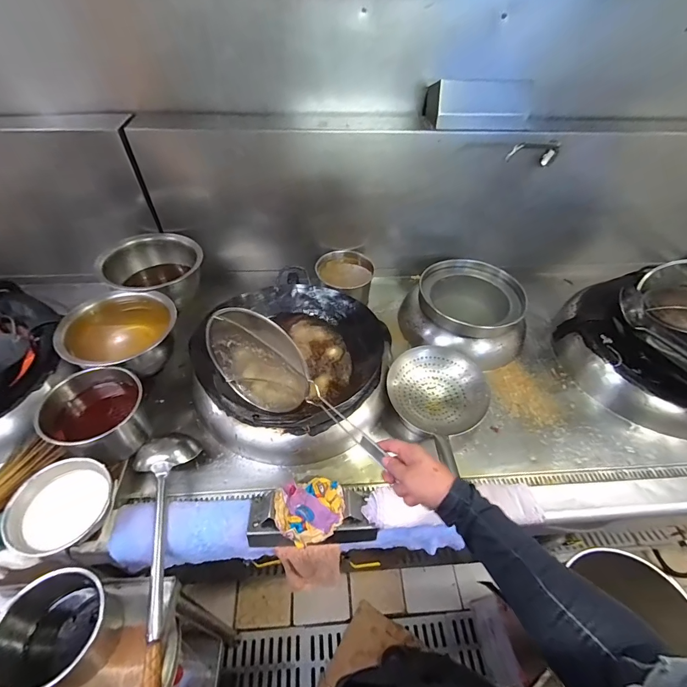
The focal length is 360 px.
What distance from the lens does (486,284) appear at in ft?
3.88

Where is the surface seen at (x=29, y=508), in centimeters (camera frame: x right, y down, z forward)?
(-56.6, 29.8, 62.8)

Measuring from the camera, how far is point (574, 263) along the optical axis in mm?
1469

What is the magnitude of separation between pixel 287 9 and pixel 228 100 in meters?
0.28

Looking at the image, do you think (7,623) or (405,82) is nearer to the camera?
(7,623)

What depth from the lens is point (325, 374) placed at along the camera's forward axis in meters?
0.86

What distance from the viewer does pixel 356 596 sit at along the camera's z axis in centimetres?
125.5

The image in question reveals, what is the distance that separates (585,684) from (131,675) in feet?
2.16

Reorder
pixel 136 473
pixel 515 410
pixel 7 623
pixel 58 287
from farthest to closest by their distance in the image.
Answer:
pixel 58 287
pixel 515 410
pixel 136 473
pixel 7 623

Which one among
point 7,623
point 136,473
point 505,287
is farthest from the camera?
point 505,287

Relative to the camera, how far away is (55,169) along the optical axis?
1086mm

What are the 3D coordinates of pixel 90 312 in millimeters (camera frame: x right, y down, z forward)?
(-608, -73, 858)

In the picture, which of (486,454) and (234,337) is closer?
(234,337)

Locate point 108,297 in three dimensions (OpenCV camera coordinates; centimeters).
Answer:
(-57.9, -11.2, 88.1)

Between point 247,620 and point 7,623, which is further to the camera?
point 247,620

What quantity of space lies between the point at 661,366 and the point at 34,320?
1.68m

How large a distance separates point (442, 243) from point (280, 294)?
2.377 feet

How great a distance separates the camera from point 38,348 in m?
0.91

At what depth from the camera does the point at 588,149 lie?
122.8cm

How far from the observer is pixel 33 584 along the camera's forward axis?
56.2 centimetres

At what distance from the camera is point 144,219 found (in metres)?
1.20

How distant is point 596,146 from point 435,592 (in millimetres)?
1648

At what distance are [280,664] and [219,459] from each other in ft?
2.73
